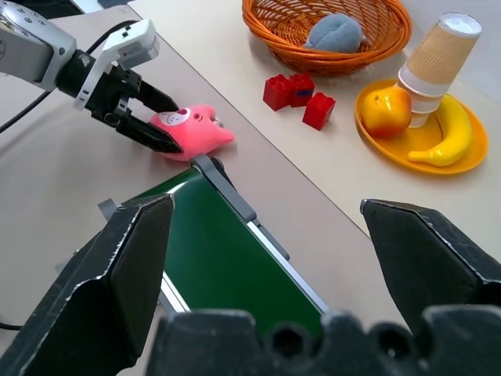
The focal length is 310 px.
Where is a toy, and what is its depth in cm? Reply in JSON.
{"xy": [321, 105], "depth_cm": 43.0}
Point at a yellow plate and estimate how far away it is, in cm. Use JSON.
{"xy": [415, 139], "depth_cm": 45.0}
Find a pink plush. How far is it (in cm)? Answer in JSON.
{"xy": [193, 127], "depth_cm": 36.7}
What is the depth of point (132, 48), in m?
0.296
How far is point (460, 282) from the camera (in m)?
0.061
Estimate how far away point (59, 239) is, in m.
0.317
